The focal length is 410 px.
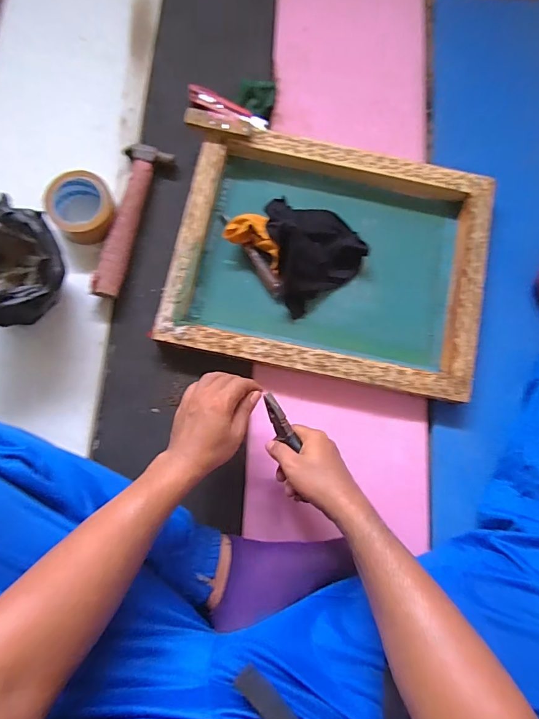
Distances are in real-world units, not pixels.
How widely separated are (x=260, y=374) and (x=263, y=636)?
13.22 inches

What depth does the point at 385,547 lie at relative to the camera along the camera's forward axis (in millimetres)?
423

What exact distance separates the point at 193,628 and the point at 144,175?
633 millimetres

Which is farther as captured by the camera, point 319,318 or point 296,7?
point 296,7

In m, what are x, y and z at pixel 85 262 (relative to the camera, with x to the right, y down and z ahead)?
(-0.303, -0.159, 0.664)

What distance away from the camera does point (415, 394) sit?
636 mm

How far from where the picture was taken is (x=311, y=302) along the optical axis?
0.645 metres

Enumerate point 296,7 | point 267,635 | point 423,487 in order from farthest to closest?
point 296,7 → point 423,487 → point 267,635

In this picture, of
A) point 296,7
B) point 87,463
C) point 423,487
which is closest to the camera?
point 87,463

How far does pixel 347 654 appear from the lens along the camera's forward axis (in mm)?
447

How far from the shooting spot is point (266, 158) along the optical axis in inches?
26.16

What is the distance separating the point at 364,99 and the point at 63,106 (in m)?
0.509

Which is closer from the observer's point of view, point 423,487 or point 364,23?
point 423,487

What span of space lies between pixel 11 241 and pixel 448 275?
0.677 m

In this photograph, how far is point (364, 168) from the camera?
66.4cm

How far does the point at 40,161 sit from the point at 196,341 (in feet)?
1.323

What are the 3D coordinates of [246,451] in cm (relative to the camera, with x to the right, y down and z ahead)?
(-3.5, 13.9, 61.5)

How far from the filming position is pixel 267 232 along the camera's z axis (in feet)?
2.103

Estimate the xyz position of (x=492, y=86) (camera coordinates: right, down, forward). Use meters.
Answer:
(0.393, -0.482, 0.743)

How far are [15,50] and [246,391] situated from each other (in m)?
0.682

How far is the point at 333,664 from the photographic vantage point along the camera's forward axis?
439mm

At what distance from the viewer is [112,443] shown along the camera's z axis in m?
0.599

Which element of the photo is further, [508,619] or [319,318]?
[319,318]
